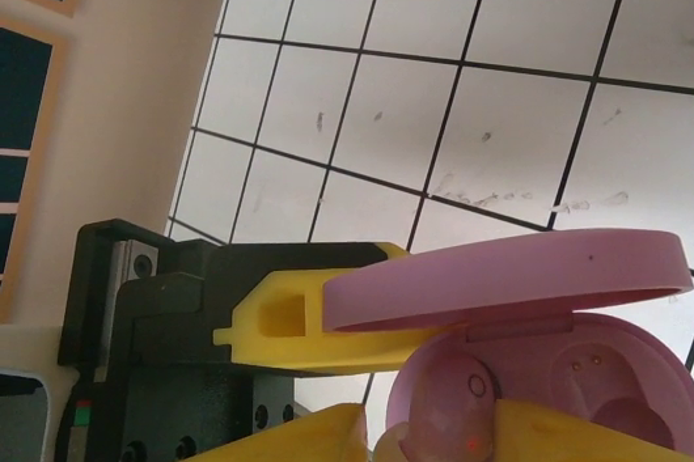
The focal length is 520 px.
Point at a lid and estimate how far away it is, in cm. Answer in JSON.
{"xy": [551, 274], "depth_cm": 7.2}
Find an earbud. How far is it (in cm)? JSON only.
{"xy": [443, 437], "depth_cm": 9.1}
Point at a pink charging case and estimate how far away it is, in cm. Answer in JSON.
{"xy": [504, 300], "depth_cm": 7.2}
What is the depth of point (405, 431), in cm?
9.7
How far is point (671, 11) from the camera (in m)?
0.305
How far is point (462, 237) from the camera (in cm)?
36.7
